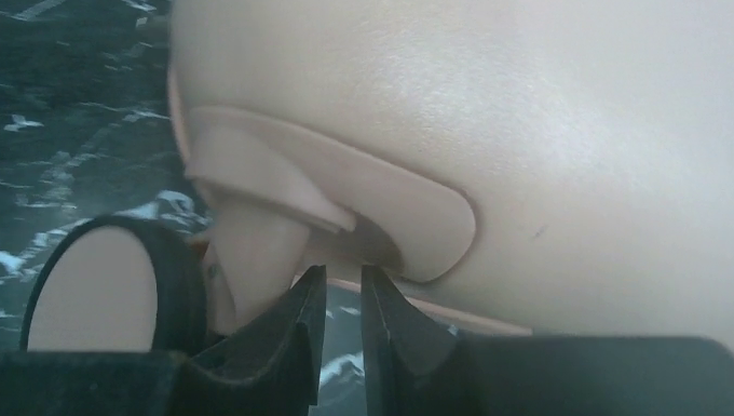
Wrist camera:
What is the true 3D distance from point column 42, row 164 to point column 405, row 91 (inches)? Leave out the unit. 10.2
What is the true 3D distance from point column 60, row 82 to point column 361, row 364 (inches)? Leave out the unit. 10.4
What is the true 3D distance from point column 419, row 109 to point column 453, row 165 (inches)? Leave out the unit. 0.6
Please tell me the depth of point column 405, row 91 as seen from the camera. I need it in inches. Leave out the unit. 4.4
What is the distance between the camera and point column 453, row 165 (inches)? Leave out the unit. 4.5
